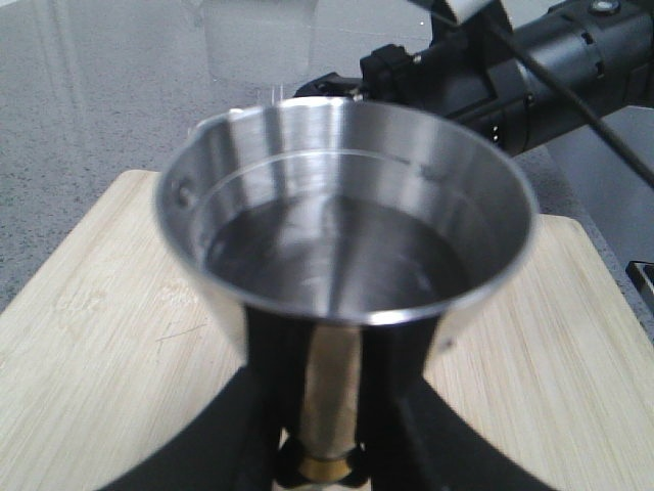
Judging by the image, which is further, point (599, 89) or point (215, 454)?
point (599, 89)

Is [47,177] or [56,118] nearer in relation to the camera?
[47,177]

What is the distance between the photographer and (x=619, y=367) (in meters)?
0.211

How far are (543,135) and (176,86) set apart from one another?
35.6cm

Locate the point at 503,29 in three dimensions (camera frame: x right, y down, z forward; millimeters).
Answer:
(71, -79, 206)

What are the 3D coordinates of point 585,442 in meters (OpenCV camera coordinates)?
(0.091, 0.077, 0.180)

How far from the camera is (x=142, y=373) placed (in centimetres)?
18.8

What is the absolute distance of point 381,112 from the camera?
0.278 ft

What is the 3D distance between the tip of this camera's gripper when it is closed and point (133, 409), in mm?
95

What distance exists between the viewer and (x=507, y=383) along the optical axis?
198mm

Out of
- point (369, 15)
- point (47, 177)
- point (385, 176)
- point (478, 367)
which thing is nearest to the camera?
point (385, 176)

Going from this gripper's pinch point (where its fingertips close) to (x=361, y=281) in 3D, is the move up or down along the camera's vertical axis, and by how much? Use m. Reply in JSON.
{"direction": "up", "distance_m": 0.023}

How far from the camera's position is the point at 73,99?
43.0 centimetres

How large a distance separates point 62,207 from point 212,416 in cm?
26.6

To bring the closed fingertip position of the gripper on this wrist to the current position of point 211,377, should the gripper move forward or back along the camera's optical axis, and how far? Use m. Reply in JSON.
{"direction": "forward", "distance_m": 0.072}

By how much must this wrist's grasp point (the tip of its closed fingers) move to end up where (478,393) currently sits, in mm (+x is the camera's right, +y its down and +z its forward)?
(58, 31, 77)

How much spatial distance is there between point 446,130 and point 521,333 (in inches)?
6.57

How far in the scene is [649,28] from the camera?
0.733 ft

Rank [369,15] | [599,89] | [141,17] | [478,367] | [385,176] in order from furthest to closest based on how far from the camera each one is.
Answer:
1. [369,15]
2. [141,17]
3. [599,89]
4. [478,367]
5. [385,176]

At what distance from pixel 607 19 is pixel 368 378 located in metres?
0.229

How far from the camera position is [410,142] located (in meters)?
0.085

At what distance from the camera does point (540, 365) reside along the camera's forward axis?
0.207 m

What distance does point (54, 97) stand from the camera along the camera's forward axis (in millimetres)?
429

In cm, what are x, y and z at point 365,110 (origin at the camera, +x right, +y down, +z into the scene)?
(0.6, -1.9, 8.4)
